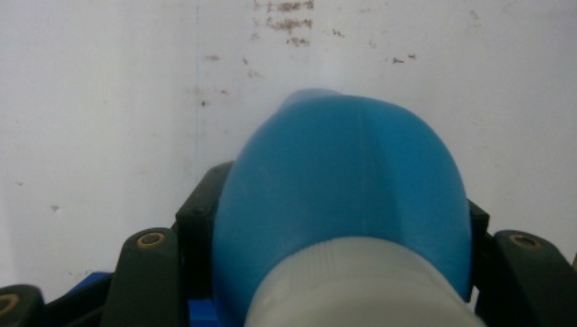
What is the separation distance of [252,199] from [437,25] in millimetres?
191

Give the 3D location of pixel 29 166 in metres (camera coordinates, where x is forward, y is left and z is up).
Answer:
(0.226, 0.200, -0.002)

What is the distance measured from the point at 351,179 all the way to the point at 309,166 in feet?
0.03

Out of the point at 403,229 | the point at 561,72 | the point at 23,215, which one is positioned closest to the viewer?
the point at 403,229

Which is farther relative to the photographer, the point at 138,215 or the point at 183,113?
the point at 138,215

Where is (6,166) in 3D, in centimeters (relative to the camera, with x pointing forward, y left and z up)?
(22.7, 21.8, -0.2)

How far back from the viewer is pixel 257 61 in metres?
0.20

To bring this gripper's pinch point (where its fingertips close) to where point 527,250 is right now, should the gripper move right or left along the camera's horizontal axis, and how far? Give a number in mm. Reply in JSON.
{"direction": "right", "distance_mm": 45}

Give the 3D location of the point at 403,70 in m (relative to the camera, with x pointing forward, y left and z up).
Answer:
(0.201, -0.078, 0.064)

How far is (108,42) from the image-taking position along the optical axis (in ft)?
0.67

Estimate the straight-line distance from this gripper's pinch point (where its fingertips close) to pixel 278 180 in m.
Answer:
0.04

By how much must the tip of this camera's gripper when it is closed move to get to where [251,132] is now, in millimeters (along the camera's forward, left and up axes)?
(100, 37, 30)

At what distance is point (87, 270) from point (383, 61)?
0.937ft

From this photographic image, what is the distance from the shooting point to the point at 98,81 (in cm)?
20.9

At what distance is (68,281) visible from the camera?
0.818 feet

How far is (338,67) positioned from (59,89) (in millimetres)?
200

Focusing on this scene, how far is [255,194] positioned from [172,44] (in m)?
0.17

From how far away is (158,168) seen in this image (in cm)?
22.2

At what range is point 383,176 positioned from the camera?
0.07 metres

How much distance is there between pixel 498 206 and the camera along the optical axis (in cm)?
22.1

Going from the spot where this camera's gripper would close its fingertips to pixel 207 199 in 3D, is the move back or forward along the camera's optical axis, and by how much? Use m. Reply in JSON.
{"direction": "back", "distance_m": 0.029}

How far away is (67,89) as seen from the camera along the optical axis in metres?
0.21

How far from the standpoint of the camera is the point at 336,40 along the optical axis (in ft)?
0.65

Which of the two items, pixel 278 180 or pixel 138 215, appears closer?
pixel 278 180

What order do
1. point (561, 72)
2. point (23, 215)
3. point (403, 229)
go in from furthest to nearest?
point (23, 215)
point (561, 72)
point (403, 229)

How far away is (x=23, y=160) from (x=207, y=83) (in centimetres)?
15.7
